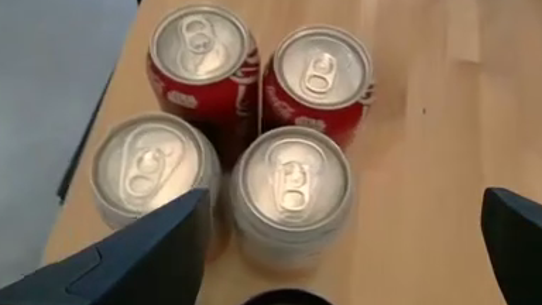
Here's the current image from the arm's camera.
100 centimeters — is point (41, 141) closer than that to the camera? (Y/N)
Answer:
N.
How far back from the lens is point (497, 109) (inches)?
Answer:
Roughly 21.3 inches.
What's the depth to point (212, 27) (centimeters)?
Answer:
It's roughly 25.4 centimeters from the lens.
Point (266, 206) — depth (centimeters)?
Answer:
The camera is 21.4 centimeters from point (266, 206).
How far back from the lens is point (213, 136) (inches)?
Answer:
I'd say 10.9 inches.
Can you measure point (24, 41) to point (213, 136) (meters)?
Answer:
~1.439 meters
